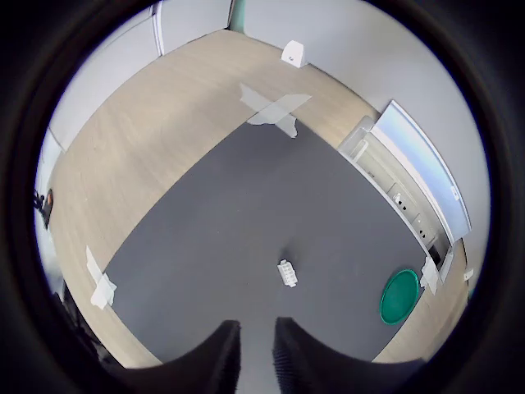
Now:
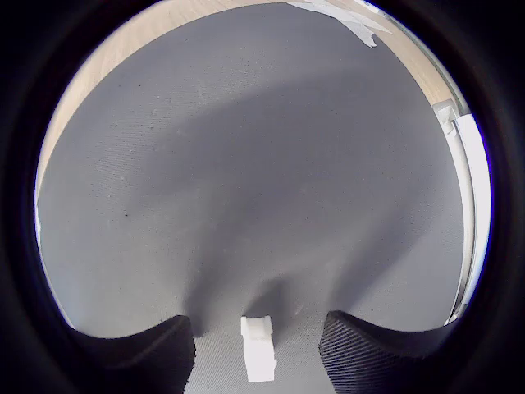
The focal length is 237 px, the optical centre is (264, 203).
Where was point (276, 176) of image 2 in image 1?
[272, 217]
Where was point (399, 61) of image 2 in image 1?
[312, 132]
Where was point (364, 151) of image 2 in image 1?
[298, 197]
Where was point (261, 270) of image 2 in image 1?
[278, 246]
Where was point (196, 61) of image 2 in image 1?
[227, 181]
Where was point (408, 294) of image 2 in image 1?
[347, 242]
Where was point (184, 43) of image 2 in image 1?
[215, 170]
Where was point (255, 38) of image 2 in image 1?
[245, 163]
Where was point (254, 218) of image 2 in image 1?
[270, 231]
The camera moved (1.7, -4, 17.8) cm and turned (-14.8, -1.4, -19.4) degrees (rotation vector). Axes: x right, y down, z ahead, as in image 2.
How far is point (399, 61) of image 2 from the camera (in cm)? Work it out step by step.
In image 1: (312, 132)
Lens distortion: too large to triangulate
Estimated depth ≈ 9.0 cm
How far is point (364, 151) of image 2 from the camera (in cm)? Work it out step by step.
In image 1: (298, 197)
Lens distortion: too large to triangulate
Estimated depth ≈ 8.6 cm
